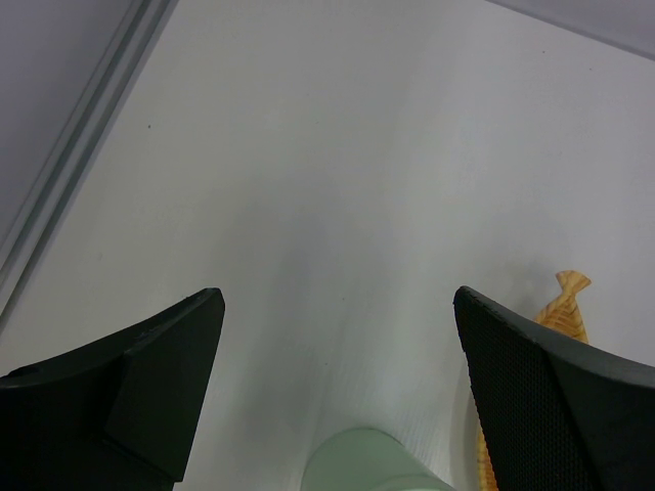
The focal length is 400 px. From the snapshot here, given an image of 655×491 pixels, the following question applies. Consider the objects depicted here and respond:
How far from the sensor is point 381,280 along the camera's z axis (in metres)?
0.381

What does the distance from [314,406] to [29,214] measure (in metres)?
0.315

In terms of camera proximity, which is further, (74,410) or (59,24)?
(59,24)

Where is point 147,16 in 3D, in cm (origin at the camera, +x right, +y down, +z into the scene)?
(-19.9, -24.6, 42.4)

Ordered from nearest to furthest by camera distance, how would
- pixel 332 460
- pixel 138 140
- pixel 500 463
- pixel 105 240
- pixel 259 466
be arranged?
pixel 500 463, pixel 332 460, pixel 259 466, pixel 105 240, pixel 138 140

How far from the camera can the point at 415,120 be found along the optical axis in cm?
42.6

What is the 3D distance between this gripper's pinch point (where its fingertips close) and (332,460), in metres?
0.199

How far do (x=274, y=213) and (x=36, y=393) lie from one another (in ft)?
1.069

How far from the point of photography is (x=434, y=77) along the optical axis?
44.2 centimetres

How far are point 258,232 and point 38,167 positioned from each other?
0.727ft

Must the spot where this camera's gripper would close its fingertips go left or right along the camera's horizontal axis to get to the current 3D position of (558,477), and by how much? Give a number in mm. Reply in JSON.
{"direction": "right", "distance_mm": 42}

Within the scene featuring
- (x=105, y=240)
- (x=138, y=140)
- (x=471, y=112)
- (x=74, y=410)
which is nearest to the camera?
(x=74, y=410)

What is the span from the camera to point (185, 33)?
1.384 ft

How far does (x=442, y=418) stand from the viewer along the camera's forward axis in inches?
14.08

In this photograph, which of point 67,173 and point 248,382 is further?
point 67,173

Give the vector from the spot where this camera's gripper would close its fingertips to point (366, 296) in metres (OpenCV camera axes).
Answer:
(0.031, 0.028, 0.226)

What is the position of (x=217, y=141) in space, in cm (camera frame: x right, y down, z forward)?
(-11.4, -10.4, 39.5)

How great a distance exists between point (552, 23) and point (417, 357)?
1.453 ft

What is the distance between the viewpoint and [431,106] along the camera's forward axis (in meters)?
0.432

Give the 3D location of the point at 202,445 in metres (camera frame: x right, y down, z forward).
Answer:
(-0.109, 0.166, 0.331)

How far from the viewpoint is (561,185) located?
42.8cm

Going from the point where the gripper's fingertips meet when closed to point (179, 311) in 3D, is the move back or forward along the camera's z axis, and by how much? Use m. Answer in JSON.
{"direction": "back", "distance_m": 0.028}

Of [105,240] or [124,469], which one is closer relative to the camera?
[124,469]

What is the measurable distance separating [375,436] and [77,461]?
29.0cm

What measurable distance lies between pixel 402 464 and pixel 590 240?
31.8 cm

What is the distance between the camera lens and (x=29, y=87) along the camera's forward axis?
35.4 centimetres

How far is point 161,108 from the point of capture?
398mm
